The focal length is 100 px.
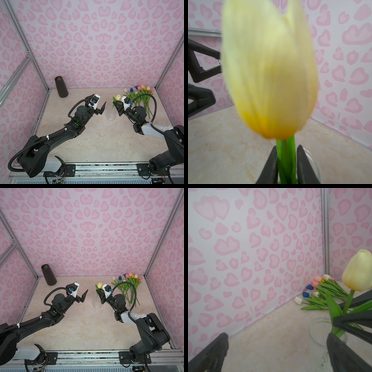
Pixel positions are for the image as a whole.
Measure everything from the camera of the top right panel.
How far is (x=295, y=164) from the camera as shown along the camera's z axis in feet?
0.25

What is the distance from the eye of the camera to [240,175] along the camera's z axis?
0.30m

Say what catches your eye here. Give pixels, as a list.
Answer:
- pale yellow flower (269, 71)

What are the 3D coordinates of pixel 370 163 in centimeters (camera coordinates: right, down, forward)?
(29.4, 21.5, 31.1)

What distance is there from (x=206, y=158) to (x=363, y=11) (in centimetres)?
68.9

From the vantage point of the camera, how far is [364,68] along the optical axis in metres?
0.34

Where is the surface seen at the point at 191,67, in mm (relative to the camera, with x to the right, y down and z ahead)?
(-141, -37, 175)

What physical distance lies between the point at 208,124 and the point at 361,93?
68.0cm

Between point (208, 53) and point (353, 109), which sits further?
point (353, 109)

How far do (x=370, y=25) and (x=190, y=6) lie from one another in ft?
2.49

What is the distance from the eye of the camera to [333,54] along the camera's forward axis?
41.3 cm

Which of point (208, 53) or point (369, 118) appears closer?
point (208, 53)

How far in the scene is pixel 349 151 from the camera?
350mm

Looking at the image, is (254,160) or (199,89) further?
(254,160)

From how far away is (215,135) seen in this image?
449 mm

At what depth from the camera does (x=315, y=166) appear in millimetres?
311

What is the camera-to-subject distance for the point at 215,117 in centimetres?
57.2

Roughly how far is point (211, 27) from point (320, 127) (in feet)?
2.44
